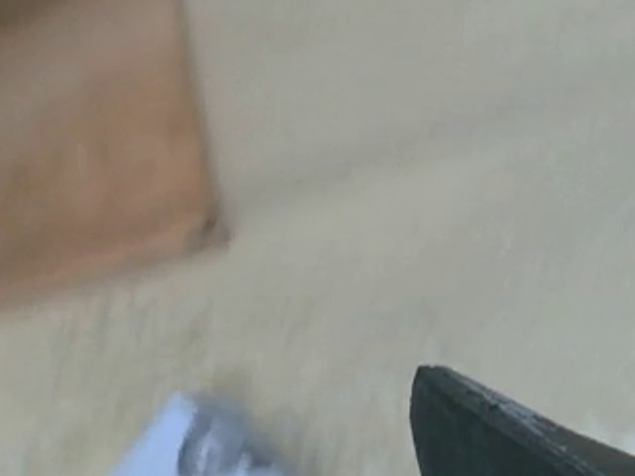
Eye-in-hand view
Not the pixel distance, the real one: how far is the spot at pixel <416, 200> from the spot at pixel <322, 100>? My estimate is 2.5 in.
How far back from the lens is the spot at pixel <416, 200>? Close to 13.6 in.
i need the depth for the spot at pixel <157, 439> Close to 12.0 in.
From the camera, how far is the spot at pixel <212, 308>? Estimated at 13.8 in.
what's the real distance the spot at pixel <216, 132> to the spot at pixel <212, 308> Estimated: 3.3 in.
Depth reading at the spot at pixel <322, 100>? Roughly 14.7 in from the viewpoint.
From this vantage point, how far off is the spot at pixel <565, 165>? Looks like 13.3 in.
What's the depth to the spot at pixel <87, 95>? Close to 15.6 in.
